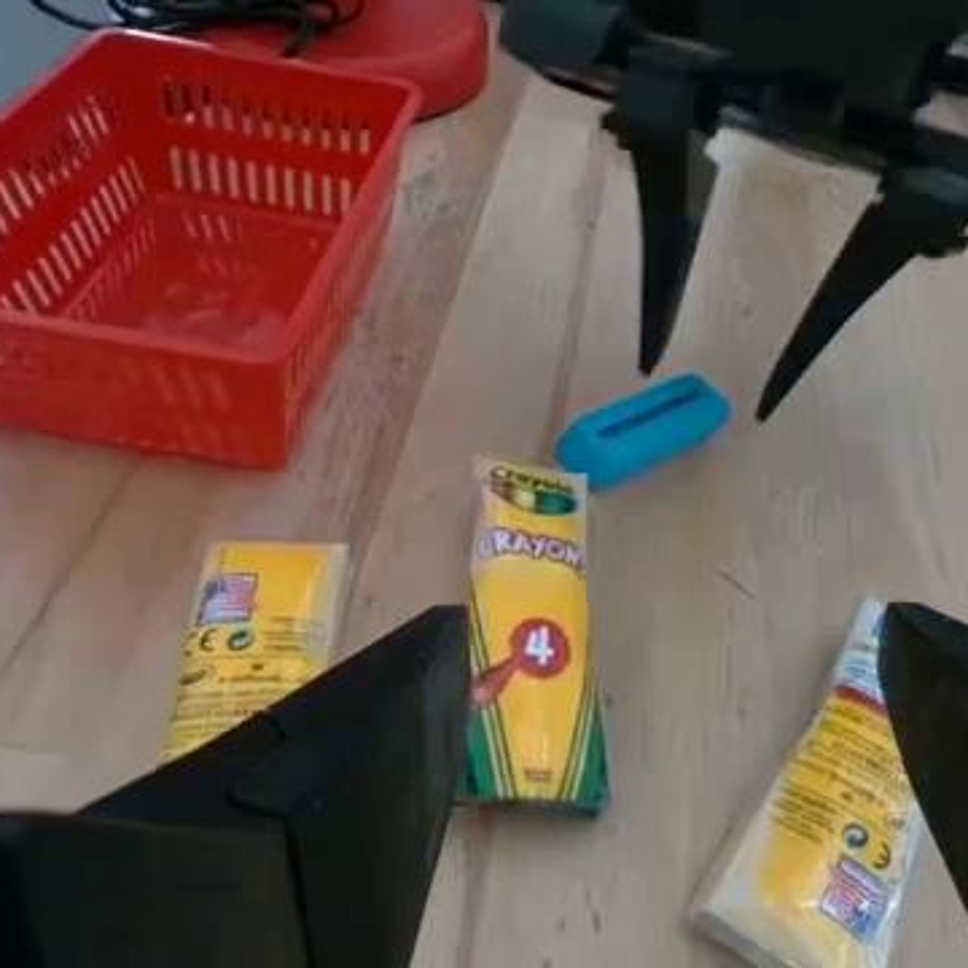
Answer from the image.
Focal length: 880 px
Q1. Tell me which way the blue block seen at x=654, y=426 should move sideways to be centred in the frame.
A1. left

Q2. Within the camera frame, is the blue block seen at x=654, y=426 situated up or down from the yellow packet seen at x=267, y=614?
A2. up

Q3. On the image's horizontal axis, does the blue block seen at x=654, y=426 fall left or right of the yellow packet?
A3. right

